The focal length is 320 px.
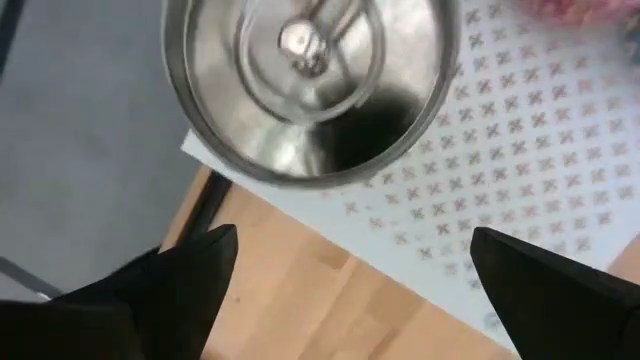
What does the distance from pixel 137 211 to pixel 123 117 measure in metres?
0.357

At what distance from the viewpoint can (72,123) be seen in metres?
1.218

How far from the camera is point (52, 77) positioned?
1199 mm

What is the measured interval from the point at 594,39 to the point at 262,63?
162mm

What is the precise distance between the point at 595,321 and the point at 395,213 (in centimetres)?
11.4

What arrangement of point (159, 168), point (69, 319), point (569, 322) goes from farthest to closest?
point (159, 168)
point (569, 322)
point (69, 319)

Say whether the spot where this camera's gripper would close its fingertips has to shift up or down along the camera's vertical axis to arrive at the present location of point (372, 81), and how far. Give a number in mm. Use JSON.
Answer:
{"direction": "up", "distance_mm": 71}

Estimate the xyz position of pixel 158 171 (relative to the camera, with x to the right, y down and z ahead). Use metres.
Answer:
(-0.614, -0.044, 1.203)

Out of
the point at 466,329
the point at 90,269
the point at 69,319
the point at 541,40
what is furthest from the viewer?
the point at 90,269

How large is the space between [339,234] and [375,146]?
0.173 feet

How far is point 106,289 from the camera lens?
0.063 meters

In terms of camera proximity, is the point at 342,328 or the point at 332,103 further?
the point at 342,328

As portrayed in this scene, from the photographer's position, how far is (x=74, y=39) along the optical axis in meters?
1.166

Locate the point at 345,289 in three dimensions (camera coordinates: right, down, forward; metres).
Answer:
(0.024, 0.115, 0.350)

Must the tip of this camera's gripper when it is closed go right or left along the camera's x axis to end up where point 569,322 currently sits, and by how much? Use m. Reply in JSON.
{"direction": "right", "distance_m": 0.043}

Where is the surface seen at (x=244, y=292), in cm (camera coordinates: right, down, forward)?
(-8.8, 12.3, 36.3)

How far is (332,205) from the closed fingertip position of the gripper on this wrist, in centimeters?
7.0

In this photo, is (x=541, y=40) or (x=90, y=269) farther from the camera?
(x=90, y=269)

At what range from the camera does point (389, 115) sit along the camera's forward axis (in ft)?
0.541

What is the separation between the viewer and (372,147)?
166mm

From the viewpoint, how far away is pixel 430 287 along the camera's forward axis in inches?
7.10

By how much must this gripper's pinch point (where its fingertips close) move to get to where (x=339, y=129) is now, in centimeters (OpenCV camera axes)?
(-0.1, -4.7, 6.1)

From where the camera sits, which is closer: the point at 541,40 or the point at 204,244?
the point at 204,244

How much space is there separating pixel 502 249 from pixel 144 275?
91 millimetres

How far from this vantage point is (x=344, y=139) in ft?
0.559

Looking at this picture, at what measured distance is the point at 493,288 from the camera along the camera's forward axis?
9.5cm

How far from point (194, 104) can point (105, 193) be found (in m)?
1.328
